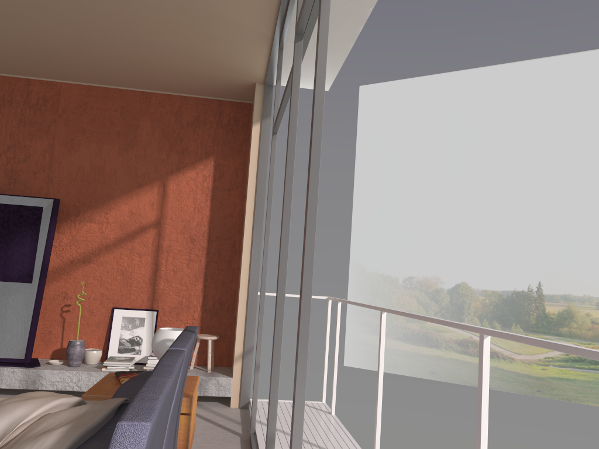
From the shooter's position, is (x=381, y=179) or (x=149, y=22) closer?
(x=149, y=22)

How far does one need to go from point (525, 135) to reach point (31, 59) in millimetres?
18810

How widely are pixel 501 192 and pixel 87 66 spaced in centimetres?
1804

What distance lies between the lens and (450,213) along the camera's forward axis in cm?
2108

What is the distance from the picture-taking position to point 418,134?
22.2m

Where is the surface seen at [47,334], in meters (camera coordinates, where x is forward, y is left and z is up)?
(5.24, 2.54, -1.11)

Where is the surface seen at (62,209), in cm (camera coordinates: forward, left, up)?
(538, 245, 15)

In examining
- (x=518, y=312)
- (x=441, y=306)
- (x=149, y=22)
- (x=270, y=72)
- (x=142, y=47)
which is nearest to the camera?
(x=149, y=22)

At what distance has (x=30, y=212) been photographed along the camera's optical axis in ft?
16.2

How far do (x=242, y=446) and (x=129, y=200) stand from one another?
288 cm

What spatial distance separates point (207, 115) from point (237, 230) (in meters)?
1.31

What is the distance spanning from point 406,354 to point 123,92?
18.2 meters

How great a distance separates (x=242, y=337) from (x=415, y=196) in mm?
18005

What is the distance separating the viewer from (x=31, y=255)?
4886 mm

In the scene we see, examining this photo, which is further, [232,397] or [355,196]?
[355,196]

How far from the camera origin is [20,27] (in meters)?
4.32

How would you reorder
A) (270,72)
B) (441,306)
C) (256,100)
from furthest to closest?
(441,306)
(256,100)
(270,72)

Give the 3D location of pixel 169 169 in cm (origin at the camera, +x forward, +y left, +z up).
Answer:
(556, 140, 59)

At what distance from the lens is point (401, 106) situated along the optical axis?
22799mm

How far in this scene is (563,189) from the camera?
62.3 feet

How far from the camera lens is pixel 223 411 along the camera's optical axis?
4.68 meters

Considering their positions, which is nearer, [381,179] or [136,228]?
[136,228]

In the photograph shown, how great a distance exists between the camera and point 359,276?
2283 centimetres
